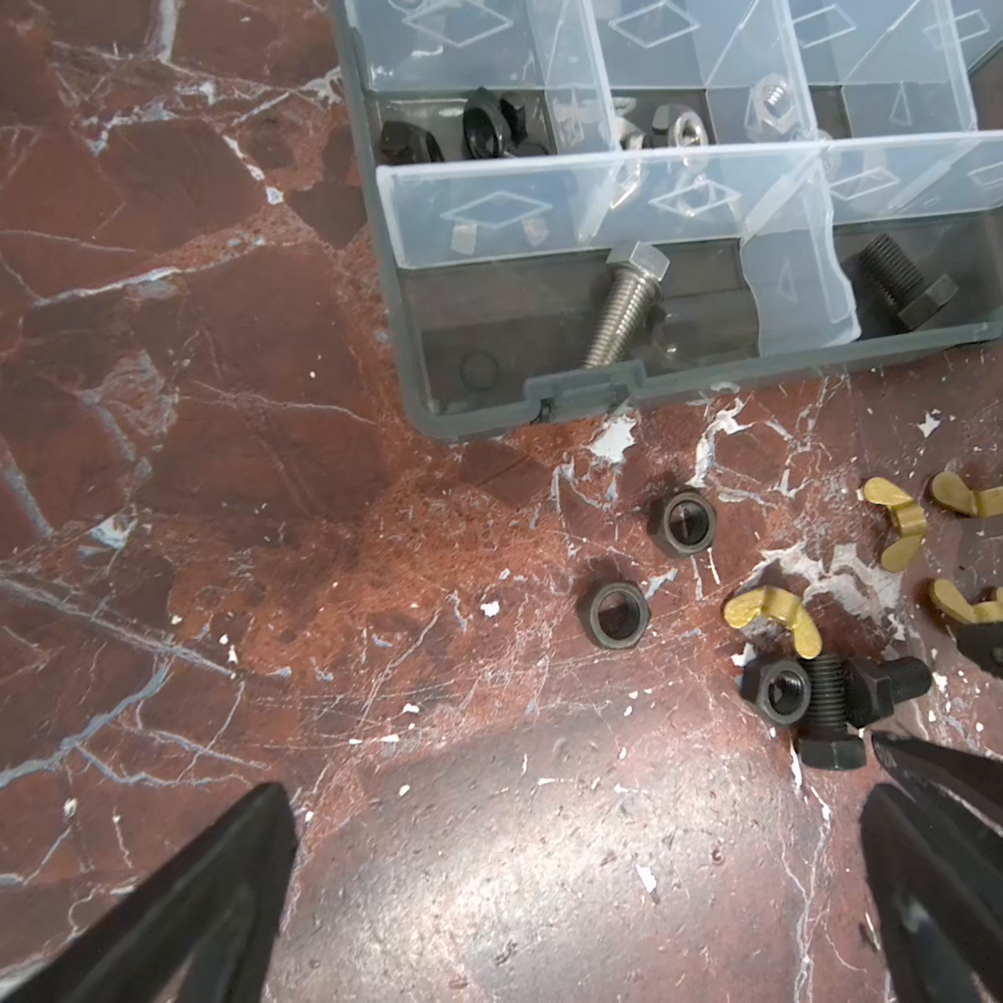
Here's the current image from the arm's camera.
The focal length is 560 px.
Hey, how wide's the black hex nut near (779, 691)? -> The estimated width of the black hex nut near (779, 691) is 2.8 centimetres.
